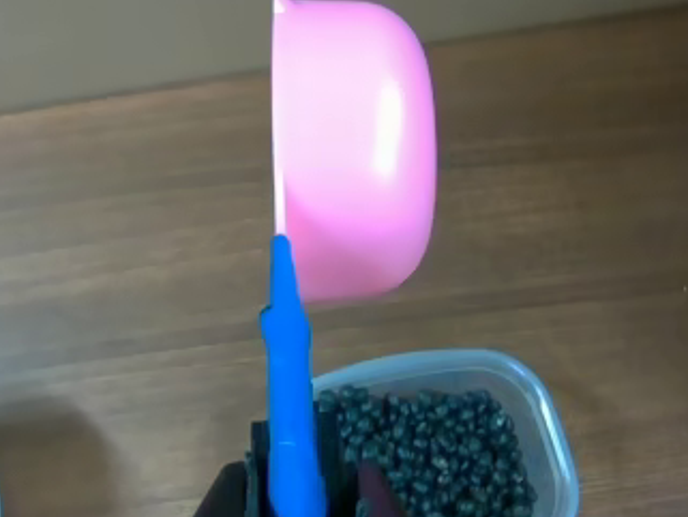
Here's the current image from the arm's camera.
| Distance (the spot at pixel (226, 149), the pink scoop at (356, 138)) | 43.3 cm |
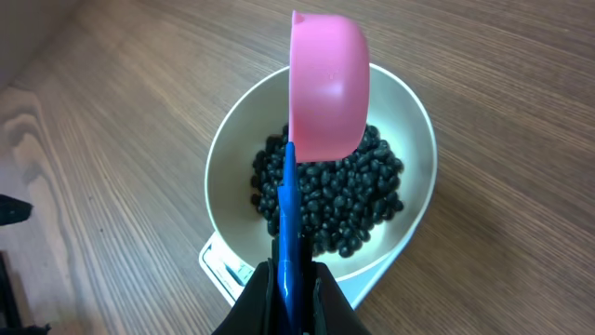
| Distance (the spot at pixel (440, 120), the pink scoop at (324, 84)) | 20.2 cm |
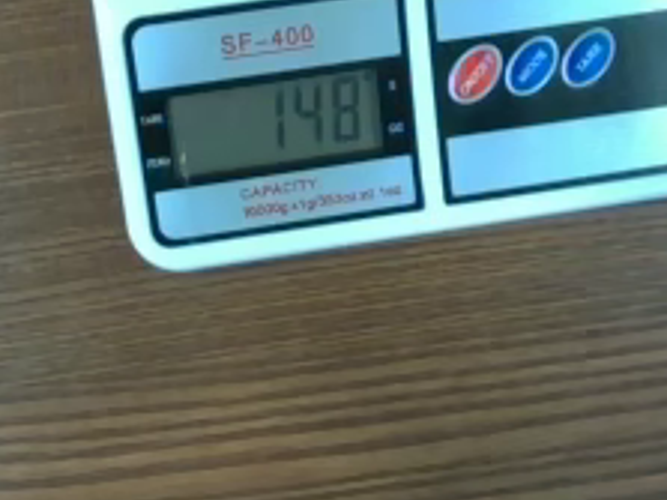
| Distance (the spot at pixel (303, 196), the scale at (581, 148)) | 7.1 cm |
